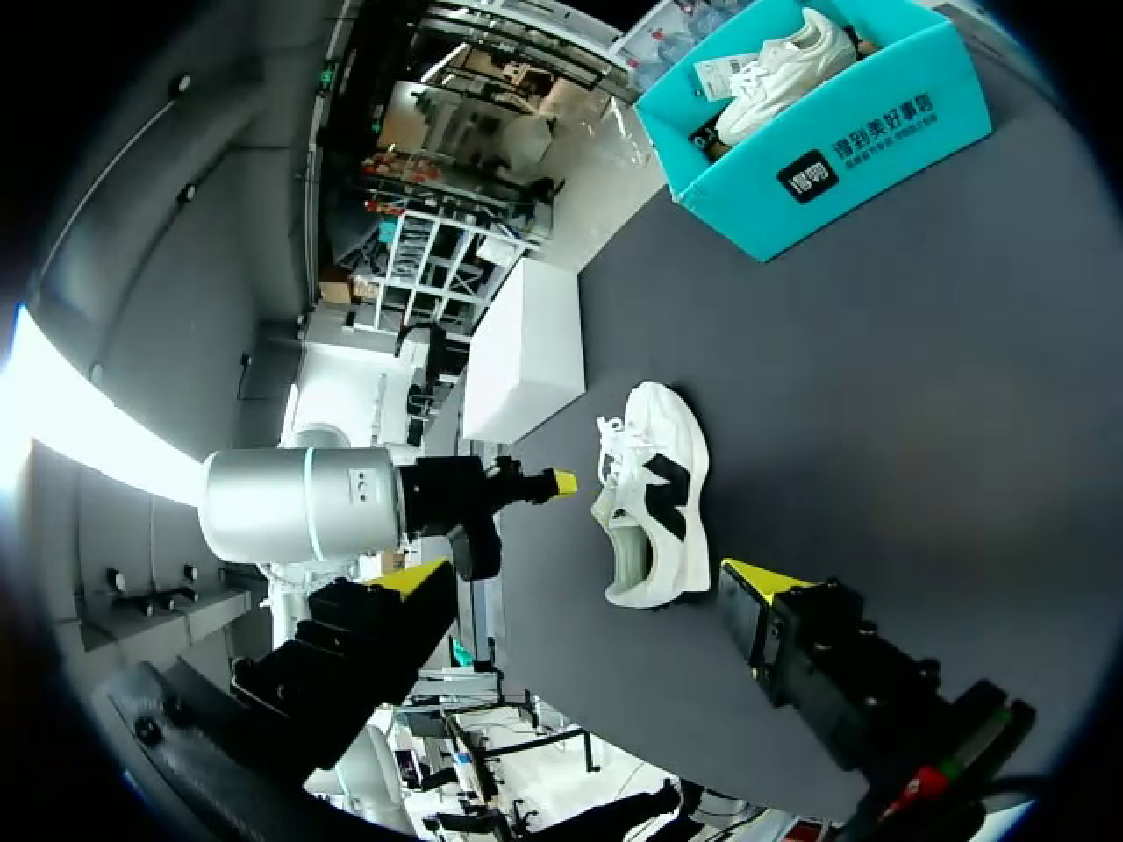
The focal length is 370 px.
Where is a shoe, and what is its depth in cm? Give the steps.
Location: (653, 469)
Edges: (600, 496), (698, 494)
Size in the image = √((698 − 600)² + (496 − 494)²) = 98 px
True size ≈ 11.9 cm
Distance = focal length × true size ÷ size in the image = 370 × 11.9 ÷ 98 = 44.9 cm
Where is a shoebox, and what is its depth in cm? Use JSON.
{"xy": [778, 202], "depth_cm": 29.1}
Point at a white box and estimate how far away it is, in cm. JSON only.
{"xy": [523, 358], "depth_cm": 64.8}
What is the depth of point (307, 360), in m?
3.909
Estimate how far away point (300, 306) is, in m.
3.777
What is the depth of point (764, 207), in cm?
30.2
